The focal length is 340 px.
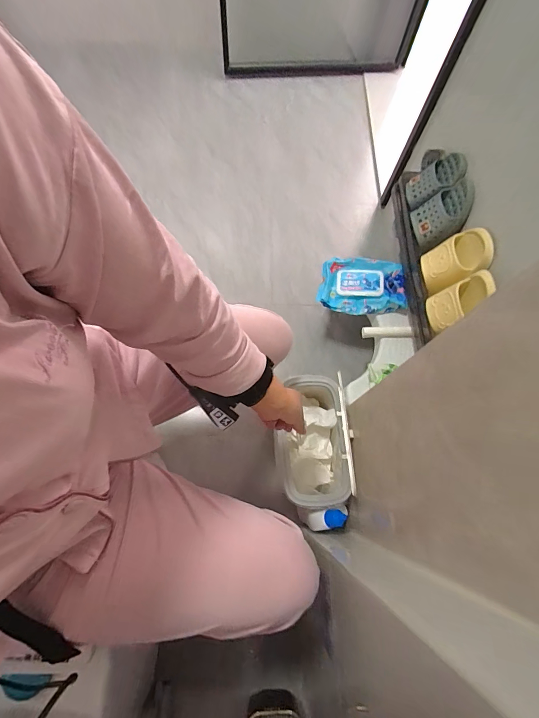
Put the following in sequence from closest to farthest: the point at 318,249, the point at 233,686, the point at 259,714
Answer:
the point at 259,714 → the point at 233,686 → the point at 318,249

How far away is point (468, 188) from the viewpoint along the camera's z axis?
0.731 metres

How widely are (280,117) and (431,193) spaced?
817 mm

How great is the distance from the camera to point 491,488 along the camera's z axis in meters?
0.309

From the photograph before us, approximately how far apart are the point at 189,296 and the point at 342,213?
3.451 ft

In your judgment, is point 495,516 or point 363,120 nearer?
point 495,516

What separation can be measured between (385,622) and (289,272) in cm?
91.1

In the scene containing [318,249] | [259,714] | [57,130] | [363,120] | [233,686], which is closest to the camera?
[57,130]

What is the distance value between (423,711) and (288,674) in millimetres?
275

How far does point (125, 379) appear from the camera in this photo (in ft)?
1.358

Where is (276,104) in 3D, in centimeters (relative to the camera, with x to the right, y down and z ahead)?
(2.6, -95.9, 129.2)

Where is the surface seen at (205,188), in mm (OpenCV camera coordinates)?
(-224, -596, 1196)

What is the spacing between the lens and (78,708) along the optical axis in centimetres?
41.5

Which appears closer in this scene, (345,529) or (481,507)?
(481,507)

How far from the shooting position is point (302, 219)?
3.866 feet

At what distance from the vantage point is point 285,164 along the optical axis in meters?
1.262

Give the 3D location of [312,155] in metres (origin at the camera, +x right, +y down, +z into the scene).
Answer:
(0.162, -0.760, 1.279)

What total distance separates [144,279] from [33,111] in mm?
115

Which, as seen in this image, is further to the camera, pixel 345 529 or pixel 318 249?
pixel 318 249

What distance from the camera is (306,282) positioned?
107.0 cm

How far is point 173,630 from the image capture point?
1.148 ft

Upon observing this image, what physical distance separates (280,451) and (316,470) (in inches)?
6.26

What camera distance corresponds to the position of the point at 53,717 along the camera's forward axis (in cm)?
40.2
